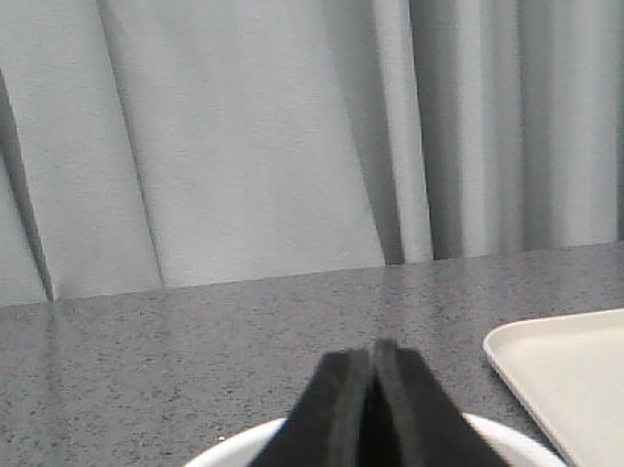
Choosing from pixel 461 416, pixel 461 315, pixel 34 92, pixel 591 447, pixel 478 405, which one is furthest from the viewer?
pixel 34 92

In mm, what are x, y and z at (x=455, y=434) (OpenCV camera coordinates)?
(17, 23, 86)

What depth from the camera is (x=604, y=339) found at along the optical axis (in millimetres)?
437

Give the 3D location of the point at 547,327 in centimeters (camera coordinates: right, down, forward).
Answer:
(14.3, 5.8, 44.6)

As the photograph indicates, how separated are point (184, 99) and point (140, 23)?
0.222ft

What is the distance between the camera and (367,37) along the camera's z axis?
2.064ft

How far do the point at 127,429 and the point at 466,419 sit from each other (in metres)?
0.338

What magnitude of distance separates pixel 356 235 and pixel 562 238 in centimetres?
19.3

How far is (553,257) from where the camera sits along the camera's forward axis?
24.62 inches

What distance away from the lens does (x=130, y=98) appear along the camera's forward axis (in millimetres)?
621

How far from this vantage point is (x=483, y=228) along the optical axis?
2.185ft

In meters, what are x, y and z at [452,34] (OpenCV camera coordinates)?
(0.121, -0.172, 0.636)

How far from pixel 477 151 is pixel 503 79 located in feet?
0.226

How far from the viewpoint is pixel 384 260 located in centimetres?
66.3

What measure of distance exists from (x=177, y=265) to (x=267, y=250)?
0.252 feet

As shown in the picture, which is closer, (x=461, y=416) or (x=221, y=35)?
(x=461, y=416)

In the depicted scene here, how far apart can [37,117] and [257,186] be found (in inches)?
6.95

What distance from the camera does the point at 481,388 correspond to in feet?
1.311

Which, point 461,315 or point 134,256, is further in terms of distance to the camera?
point 134,256

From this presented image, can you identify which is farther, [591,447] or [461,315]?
[461,315]

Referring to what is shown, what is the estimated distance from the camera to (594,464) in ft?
1.026

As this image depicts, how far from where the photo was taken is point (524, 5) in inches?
25.52

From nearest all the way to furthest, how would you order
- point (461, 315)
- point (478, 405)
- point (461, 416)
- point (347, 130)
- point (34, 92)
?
point (461, 416) < point (478, 405) < point (461, 315) < point (34, 92) < point (347, 130)
